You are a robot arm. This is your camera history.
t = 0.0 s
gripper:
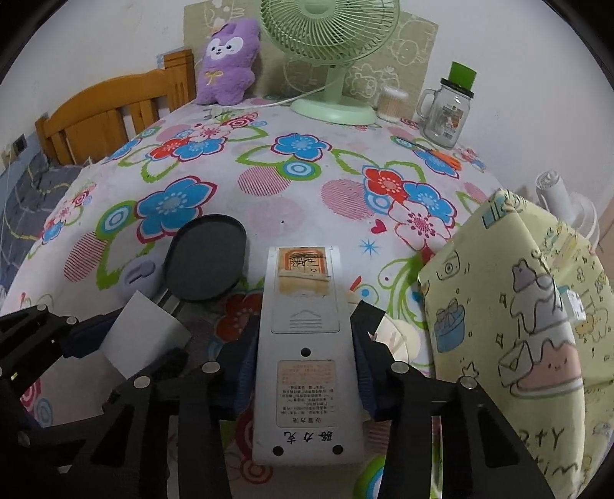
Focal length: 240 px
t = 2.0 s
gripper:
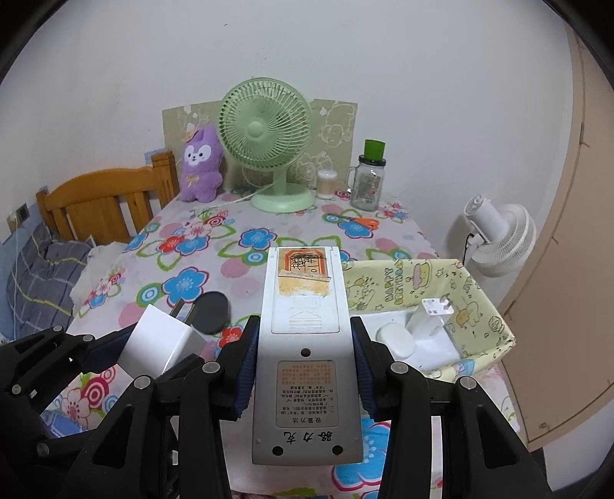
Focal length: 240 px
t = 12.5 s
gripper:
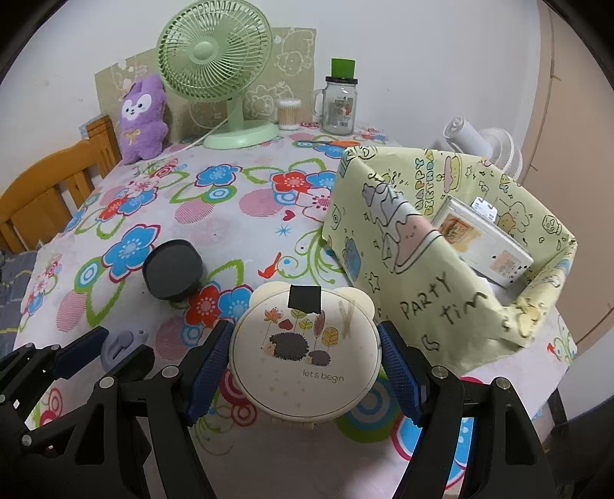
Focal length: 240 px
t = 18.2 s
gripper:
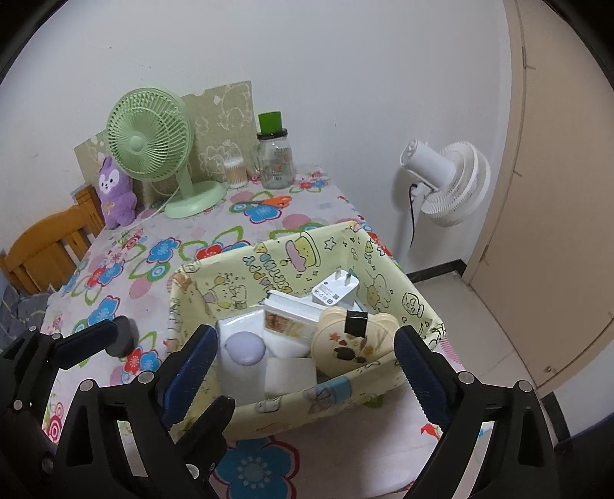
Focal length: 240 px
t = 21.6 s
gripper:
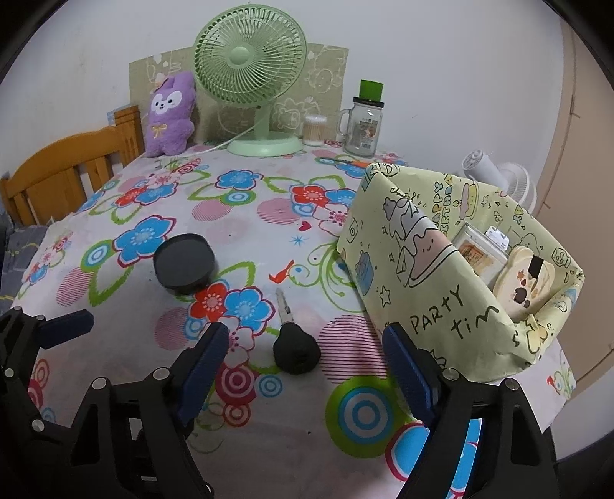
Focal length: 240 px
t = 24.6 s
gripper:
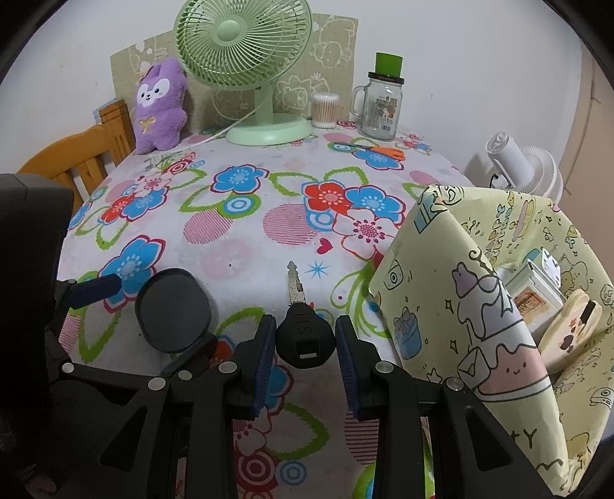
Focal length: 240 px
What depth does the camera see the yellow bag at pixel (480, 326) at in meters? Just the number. 0.066
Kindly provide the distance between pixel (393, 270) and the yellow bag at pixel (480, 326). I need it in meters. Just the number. 0.068
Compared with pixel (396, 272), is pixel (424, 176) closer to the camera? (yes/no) No
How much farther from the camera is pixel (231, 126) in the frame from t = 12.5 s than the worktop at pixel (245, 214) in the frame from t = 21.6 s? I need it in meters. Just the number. 0.160
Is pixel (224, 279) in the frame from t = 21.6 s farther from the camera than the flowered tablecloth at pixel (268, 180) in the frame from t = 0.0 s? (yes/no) No
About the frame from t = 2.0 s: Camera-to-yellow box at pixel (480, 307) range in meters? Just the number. 0.230
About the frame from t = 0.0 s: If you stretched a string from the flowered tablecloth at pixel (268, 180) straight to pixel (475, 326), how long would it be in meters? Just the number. 0.214
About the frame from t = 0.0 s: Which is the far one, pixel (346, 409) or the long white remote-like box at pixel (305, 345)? long white remote-like box at pixel (305, 345)
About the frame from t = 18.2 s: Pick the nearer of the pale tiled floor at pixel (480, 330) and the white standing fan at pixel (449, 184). white standing fan
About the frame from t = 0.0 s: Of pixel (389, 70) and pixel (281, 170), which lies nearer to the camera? pixel (281, 170)
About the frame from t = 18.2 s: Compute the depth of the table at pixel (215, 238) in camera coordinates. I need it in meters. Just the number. 0.417
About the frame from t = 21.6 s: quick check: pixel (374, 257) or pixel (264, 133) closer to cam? pixel (374, 257)
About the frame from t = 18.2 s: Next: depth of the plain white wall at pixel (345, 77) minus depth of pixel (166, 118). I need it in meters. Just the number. 0.187
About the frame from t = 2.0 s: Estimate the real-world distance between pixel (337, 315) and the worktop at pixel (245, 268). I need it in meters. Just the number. 0.313
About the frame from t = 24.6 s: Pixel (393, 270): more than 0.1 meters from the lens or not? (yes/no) Yes
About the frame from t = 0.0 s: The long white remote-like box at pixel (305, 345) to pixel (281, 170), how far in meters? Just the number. 0.196
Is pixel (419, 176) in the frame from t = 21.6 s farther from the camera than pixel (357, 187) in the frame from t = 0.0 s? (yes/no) No
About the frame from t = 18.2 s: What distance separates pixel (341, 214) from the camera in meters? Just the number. 0.440
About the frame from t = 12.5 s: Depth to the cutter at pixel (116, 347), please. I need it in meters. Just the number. 0.115
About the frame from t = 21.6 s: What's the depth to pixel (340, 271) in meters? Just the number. 0.215
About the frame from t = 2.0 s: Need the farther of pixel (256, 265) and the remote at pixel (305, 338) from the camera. pixel (256, 265)
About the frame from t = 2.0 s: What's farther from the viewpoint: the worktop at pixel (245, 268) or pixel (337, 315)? worktop at pixel (245, 268)
